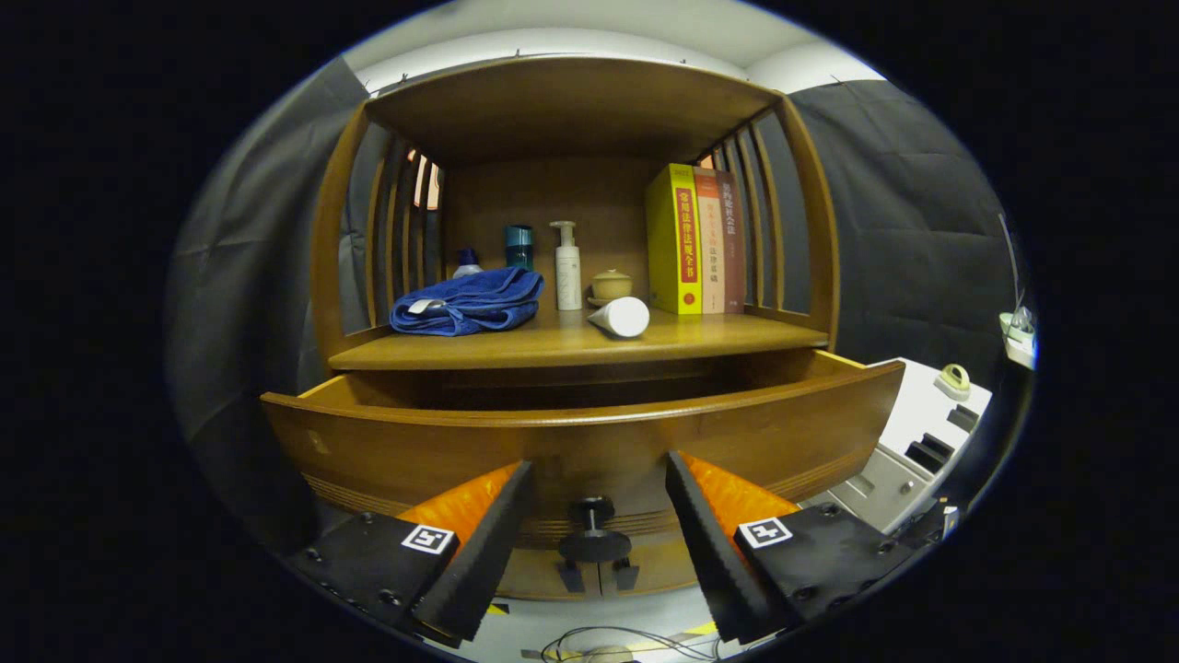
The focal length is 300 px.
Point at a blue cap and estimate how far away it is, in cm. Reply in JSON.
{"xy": [518, 233], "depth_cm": 52.1}
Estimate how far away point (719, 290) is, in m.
0.46
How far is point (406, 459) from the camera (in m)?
0.14
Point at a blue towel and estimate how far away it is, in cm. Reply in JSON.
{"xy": [484, 300], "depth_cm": 34.8}
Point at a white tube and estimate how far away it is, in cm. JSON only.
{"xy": [624, 316], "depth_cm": 28.8}
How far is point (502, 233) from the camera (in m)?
0.56
